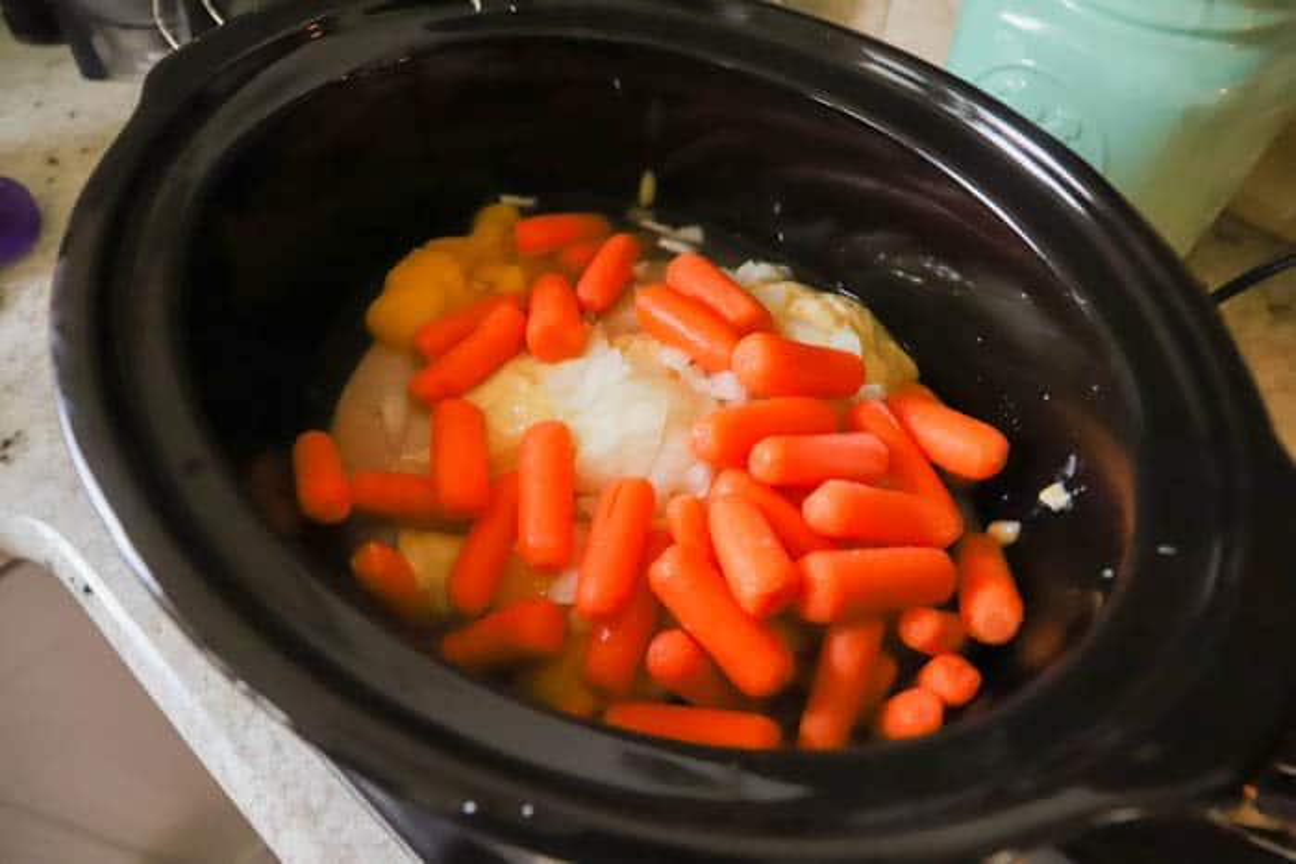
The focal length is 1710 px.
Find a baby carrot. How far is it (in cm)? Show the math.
Position in the image: (695, 724)
Opposite edges: (604, 713), (778, 735)
Size in pixels = √((778 − 604)² + (735 − 713)²) = 175 px
Real size ≈ 5.1 cm
Distance = focal length × real size ÷ size in pixels = 1710 × 5.1 ÷ 175 = 49.8 cm
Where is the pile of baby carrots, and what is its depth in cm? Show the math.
Position in the image: (721, 552)
Opposite edges: (304, 435), (1015, 624)
Size in pixels = √((1015 − 304)² + (624 − 435)²) = 736 px
Real size ≈ 22.7 cm
Distance = focal length × real size ÷ size in pixels = 1710 × 22.7 ÷ 736 = 52.7 cm
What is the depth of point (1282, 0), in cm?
53.2
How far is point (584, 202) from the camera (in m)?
0.639
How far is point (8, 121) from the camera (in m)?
0.687
